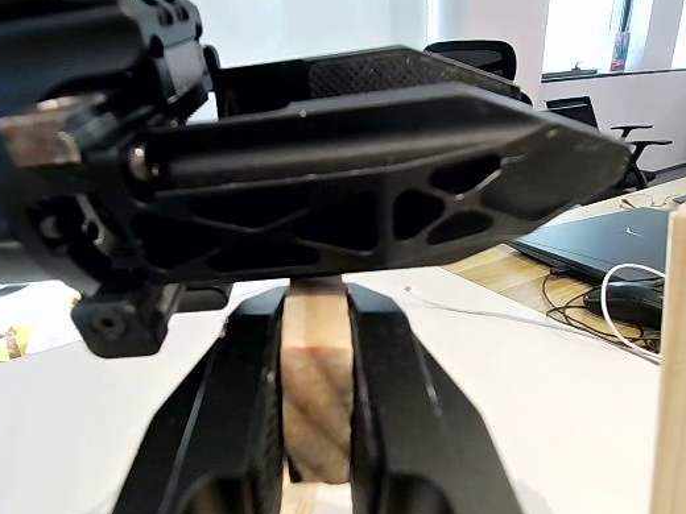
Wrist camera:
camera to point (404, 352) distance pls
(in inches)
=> 2.7 in
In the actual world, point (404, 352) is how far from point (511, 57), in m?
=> 1.550 m
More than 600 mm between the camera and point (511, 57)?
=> yes
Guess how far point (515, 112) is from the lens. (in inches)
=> 2.6 in
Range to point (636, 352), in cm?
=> 43.1 cm
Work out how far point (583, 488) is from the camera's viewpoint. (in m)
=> 0.291 m
